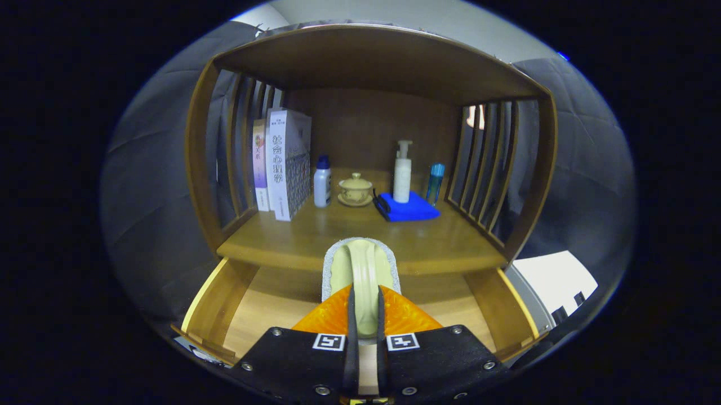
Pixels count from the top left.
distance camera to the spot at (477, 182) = 385 mm
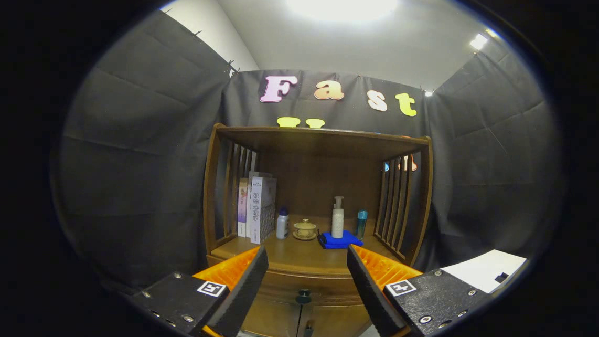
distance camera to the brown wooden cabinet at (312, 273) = 343 mm
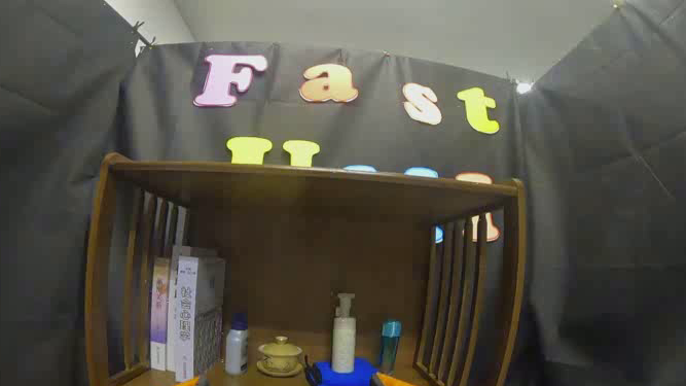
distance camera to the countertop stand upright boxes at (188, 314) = 448 mm
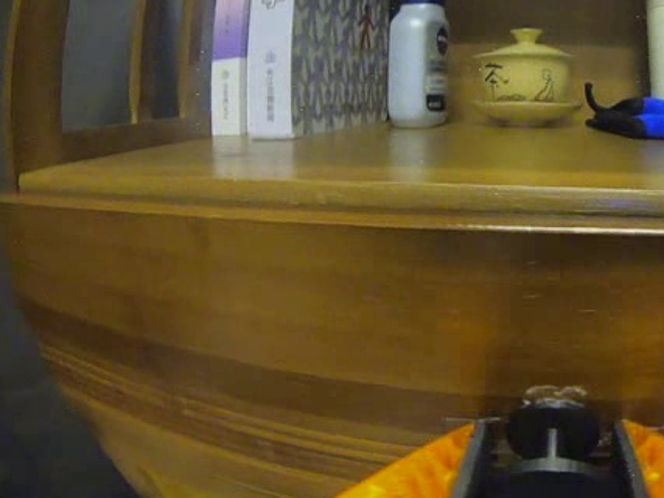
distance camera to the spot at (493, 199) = 132 mm
